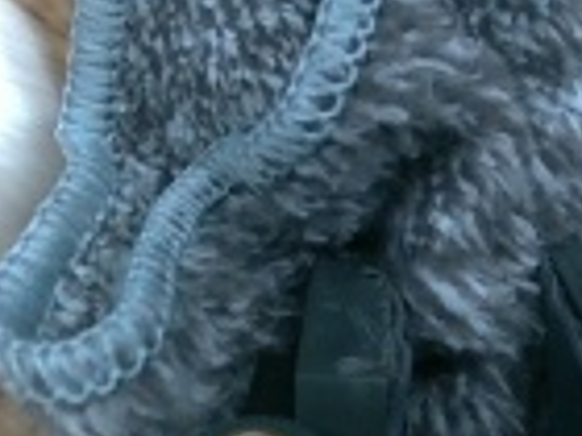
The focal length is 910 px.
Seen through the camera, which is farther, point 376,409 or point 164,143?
point 164,143

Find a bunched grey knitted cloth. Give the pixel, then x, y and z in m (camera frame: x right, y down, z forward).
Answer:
[438,2], at (0.017, -0.025, 0.104)

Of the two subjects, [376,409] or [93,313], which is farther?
[93,313]

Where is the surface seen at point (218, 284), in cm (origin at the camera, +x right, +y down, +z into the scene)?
(-0.8, 0.7, 10.0)

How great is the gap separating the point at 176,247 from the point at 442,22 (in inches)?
1.50

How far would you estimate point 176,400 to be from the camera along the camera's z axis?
0.321 ft

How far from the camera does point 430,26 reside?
9.8 cm

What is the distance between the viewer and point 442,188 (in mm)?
95

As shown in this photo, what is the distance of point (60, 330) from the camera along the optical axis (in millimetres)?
110

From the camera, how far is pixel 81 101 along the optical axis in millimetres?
116

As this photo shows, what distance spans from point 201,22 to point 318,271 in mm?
32

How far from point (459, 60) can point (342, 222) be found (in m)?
0.022

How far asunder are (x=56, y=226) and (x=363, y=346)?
51mm

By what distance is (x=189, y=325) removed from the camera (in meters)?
0.099

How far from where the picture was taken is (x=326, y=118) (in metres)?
0.095

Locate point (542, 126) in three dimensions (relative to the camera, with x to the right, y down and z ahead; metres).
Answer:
(0.028, -0.010, 0.099)

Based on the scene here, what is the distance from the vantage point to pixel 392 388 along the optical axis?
77mm
